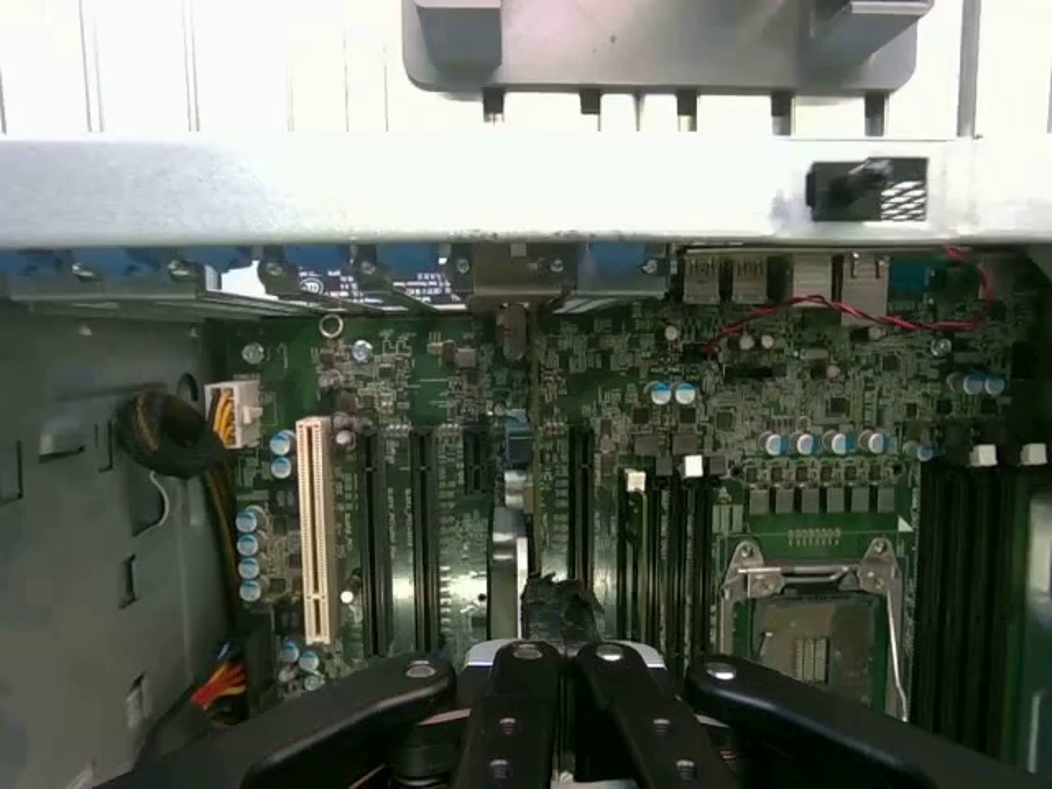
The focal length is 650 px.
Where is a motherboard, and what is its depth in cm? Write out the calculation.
Position in the image: (702, 456)
Endpoints: (237, 475), (922, 484)
Span in the image = √((922 − 237)² + (484 − 475)²) = 685 px
Actual span ≈ 27.5 cm
Distance = focal length × actual span ÷ span in the image = 650 × 27.5 ÷ 685 = 26.1 cm
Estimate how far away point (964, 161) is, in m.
0.102
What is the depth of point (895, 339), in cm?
25.6
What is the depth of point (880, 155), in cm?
10.2
